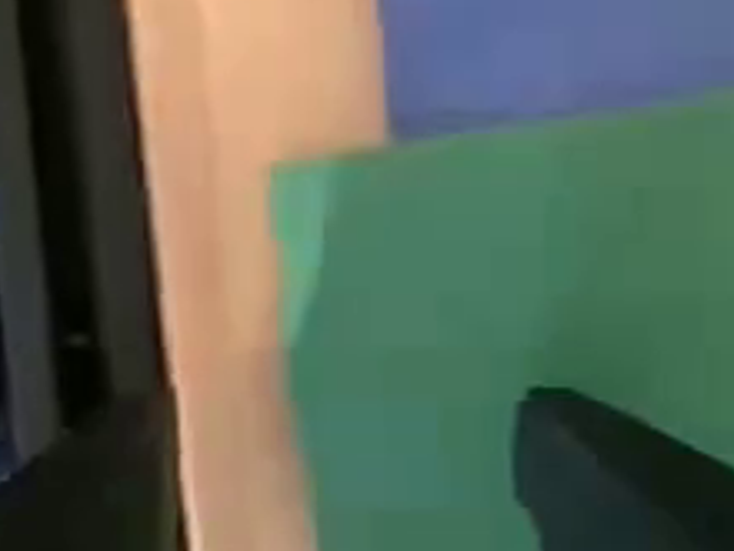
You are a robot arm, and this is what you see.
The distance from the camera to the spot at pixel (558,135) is 10.0cm.
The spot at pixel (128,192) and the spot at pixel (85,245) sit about 0.7cm from each other.
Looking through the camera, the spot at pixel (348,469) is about 10.7cm away.
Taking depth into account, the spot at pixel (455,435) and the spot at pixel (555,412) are 1.0cm apart.
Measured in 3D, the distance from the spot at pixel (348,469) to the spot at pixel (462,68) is 4.0cm.
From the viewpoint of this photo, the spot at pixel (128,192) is 10.6cm away.
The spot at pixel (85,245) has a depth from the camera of 10.8cm.
